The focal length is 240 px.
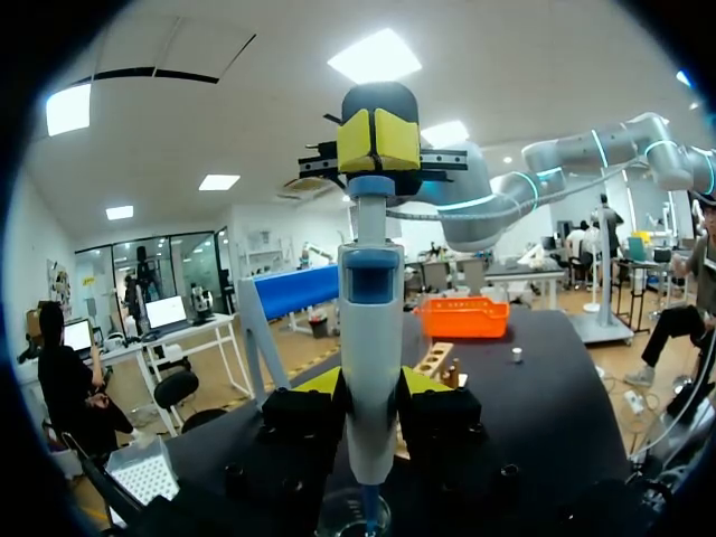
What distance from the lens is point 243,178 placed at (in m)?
3.21

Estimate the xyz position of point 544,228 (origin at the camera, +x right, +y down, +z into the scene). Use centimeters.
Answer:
(383.8, -112.7, 410.7)

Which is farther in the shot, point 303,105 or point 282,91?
point 303,105

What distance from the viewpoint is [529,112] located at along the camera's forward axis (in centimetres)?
193.3

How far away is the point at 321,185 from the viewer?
14.393 ft

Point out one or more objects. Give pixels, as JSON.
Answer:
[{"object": "beaker", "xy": [352, 518]}, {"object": "pipette", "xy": [369, 337]}]

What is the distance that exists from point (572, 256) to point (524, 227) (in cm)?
135.5

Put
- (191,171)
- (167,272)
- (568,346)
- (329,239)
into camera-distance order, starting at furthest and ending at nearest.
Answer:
1. (329,239)
2. (167,272)
3. (191,171)
4. (568,346)

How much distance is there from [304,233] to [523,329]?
5567mm

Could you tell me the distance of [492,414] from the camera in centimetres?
30.8

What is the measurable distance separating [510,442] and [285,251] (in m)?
5.43

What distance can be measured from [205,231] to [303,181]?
10.016 feet

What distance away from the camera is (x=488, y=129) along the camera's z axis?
2578mm

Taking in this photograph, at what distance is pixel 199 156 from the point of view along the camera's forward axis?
2090mm

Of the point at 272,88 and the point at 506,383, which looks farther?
the point at 272,88

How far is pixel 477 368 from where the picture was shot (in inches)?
18.53

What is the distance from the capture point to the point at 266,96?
59.87 inches

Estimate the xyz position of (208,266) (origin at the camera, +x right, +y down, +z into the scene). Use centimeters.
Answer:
(-396.8, -32.6, 490.1)
